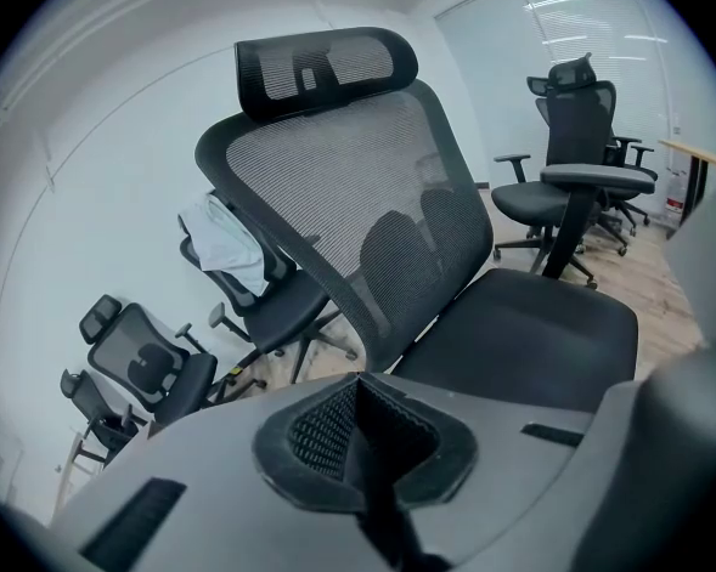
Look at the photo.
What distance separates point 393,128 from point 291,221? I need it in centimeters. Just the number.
28.0
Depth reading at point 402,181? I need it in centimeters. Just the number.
31.4
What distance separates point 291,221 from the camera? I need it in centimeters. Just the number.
25.0
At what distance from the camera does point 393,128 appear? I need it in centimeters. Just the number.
29.3
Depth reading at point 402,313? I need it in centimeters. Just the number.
33.7
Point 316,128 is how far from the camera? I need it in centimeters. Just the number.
25.0
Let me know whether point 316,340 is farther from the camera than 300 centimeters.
no
